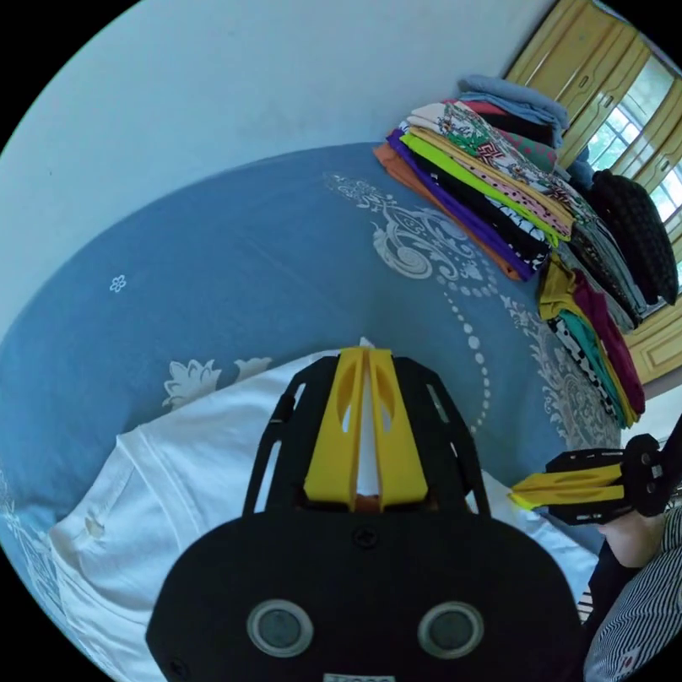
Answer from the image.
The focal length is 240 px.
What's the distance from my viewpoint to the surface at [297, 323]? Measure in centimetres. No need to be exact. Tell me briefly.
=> That's 30 cm.
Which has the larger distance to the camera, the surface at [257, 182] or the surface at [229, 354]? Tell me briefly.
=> That would be the surface at [257, 182].
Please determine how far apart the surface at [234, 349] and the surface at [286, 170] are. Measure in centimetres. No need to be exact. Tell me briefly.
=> They're about 45 cm apart.
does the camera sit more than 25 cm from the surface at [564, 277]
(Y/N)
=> Y.
